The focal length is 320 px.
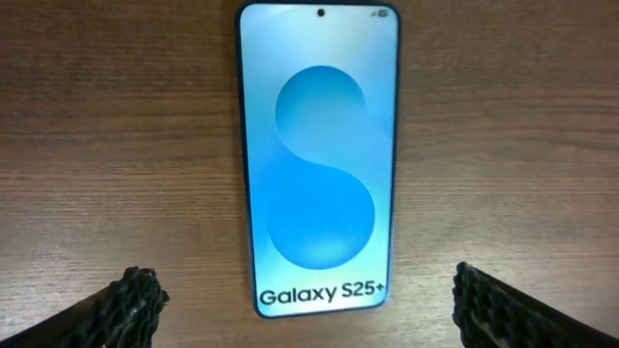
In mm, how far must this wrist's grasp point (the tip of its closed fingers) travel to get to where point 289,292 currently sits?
80

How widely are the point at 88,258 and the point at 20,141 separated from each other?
0.06 meters

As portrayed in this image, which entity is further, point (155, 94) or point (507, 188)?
point (507, 188)

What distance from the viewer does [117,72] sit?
14.1cm

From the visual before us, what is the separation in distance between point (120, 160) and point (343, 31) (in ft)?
0.40

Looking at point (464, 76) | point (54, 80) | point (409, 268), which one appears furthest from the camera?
point (409, 268)

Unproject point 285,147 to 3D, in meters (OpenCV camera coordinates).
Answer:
(-0.012, -0.013, 0.151)

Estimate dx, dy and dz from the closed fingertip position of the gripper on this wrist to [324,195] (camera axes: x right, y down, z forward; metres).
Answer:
(0.008, -0.023, 0.064)

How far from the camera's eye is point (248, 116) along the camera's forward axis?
0.14m

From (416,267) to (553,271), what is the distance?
98mm

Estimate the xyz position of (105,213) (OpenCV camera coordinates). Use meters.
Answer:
(-0.100, 0.019, 0.153)

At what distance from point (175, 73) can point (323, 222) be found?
101 mm

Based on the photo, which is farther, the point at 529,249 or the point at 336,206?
the point at 529,249

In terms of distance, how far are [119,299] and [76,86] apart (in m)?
0.11

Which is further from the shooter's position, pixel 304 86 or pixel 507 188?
pixel 507 188

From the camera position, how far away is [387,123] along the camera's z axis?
15.6 cm

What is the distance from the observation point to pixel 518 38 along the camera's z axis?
16.6 cm

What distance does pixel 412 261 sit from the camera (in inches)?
7.28

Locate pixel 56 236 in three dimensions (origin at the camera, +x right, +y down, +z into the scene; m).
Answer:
(-0.124, 0.030, 0.152)

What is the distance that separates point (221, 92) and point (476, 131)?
137mm

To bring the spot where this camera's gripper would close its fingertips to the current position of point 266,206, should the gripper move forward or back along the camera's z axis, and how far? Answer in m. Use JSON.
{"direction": "forward", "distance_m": 0.061}

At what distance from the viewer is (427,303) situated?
0.19 metres

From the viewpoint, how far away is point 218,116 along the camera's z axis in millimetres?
151

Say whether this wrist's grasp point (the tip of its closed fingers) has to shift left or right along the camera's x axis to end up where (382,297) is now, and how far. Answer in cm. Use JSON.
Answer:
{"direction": "right", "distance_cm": 4.2}

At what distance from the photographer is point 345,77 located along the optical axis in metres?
0.15

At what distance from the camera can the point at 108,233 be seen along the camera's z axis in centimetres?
15.5

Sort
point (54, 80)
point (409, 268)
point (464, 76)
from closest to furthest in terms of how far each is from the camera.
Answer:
point (54, 80) → point (464, 76) → point (409, 268)
